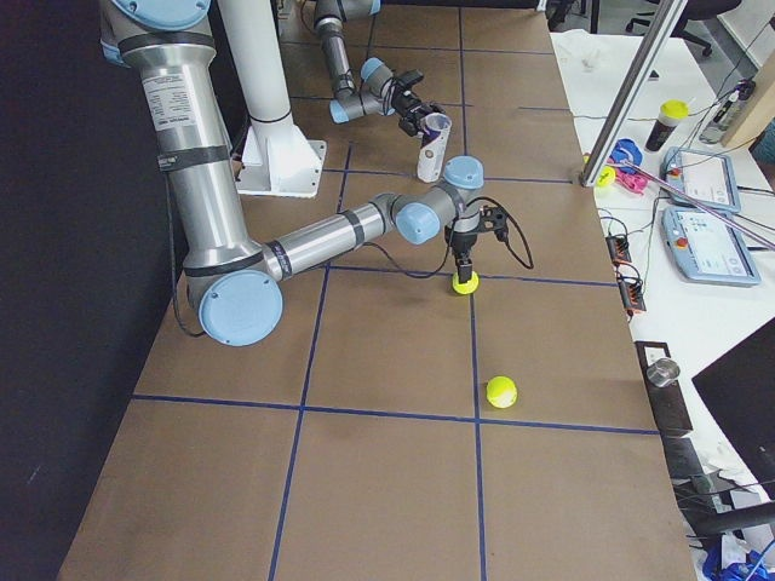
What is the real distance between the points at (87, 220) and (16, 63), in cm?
32.1
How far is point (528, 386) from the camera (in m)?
1.054
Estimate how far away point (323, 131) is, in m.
1.611
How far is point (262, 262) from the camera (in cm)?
66.5
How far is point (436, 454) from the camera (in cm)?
96.6
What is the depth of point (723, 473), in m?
1.027
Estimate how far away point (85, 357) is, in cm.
99.7
